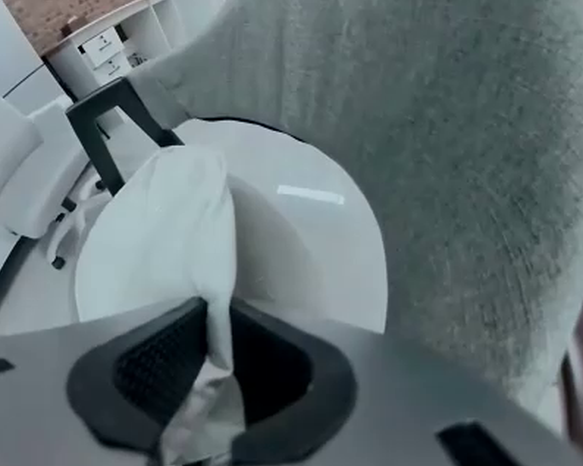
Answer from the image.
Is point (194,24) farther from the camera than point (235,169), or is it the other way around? point (194,24)
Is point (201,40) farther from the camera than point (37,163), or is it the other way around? point (37,163)
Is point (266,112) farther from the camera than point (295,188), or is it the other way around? point (295,188)
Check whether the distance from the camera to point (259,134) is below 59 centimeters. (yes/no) No.
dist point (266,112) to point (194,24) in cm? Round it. 275
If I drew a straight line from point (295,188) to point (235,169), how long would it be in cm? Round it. 28
